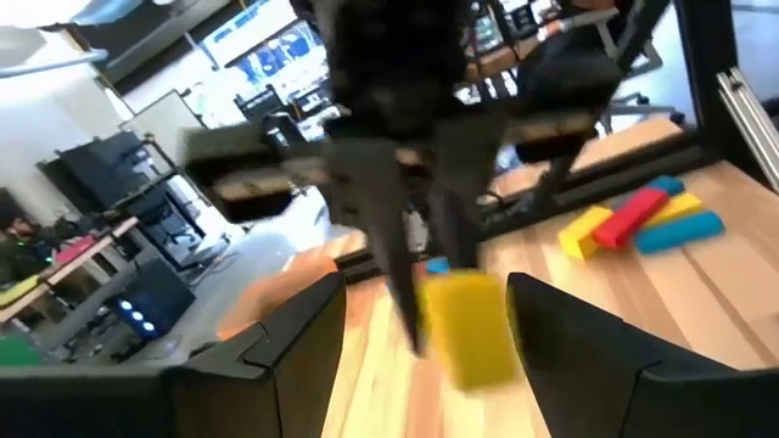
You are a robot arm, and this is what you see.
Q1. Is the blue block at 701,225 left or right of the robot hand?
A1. right

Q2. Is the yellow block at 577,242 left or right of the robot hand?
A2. right

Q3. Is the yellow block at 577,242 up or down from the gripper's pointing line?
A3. down

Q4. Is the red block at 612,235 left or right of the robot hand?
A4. right

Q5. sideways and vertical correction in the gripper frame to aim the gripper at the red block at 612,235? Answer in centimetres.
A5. 23.0 cm to the right and 10.4 cm down

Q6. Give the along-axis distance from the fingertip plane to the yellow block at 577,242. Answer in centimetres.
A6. 31.7 cm

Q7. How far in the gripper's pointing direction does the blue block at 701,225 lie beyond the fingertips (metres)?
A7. 0.274 m

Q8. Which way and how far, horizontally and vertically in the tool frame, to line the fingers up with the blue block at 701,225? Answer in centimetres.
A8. 30.0 cm to the right and 8.1 cm down

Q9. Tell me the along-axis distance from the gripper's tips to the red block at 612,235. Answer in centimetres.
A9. 30.3 cm

